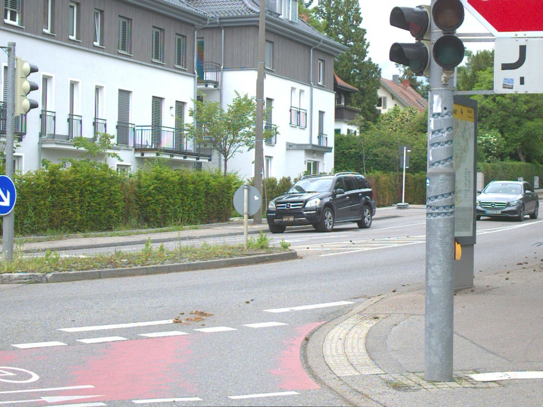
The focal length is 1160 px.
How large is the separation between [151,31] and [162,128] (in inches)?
167

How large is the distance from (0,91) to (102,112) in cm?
661

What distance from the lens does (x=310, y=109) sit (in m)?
64.9

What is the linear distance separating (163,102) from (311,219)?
17.2 metres

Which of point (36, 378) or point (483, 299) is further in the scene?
point (483, 299)

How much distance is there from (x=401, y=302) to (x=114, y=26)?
34.4 metres

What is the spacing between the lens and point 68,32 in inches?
1717

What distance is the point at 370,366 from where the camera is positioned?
32.5 ft

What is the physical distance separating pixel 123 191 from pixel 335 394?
26.4m

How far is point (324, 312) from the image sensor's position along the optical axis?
13.8m

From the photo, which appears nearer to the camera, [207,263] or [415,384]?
[415,384]

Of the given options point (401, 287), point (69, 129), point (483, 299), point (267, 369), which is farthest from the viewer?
point (69, 129)

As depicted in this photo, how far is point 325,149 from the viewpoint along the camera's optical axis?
210ft

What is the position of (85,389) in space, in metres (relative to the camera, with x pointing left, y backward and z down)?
(1.38, -8.64, 1.37)

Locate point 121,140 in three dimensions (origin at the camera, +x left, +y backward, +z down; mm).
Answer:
(6078, -47161, -2521)

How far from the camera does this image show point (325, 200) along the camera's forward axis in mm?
35442

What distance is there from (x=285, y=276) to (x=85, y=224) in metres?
15.9

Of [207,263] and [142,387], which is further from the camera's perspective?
[207,263]

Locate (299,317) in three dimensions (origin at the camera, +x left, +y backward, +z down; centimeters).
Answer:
(-32, -1331, 129)

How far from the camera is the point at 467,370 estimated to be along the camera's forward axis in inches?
372

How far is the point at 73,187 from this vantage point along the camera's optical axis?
108 ft

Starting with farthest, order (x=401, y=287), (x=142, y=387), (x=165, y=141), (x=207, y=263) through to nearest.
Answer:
(x=165, y=141) > (x=207, y=263) > (x=401, y=287) > (x=142, y=387)

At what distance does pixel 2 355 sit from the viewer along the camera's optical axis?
10.1m
